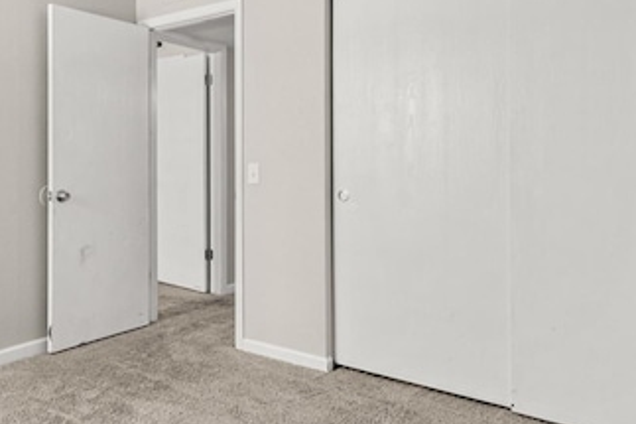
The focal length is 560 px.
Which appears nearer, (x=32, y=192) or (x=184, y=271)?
(x=32, y=192)

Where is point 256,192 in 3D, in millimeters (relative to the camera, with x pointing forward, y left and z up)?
(3214, 365, 119)

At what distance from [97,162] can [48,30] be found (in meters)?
0.83

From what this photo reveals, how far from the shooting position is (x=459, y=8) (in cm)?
268

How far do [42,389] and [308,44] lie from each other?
87.3 inches

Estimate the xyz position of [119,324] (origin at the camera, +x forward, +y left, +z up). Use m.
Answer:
(3.44, 1.26, -0.71)

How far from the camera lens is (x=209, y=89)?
4.50m

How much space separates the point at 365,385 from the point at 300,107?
4.74 feet

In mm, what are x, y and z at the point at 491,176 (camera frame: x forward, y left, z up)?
(2701, -740, 173)

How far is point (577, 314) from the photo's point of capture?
2.58 m

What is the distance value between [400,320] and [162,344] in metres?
1.39

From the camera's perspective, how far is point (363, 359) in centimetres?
308

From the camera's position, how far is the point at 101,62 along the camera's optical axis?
3159 millimetres

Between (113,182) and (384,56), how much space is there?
1764 mm

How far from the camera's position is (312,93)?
302 cm

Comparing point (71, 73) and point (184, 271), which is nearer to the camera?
point (71, 73)

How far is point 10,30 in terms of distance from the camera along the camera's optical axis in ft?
8.98

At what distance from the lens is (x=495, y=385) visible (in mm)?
2783

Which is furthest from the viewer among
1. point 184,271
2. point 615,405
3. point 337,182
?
point 184,271

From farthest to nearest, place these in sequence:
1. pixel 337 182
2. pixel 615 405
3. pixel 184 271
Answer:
pixel 184 271 > pixel 337 182 > pixel 615 405

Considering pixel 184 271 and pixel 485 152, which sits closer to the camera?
pixel 485 152

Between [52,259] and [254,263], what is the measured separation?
1154 millimetres

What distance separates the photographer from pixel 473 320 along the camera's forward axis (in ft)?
9.18
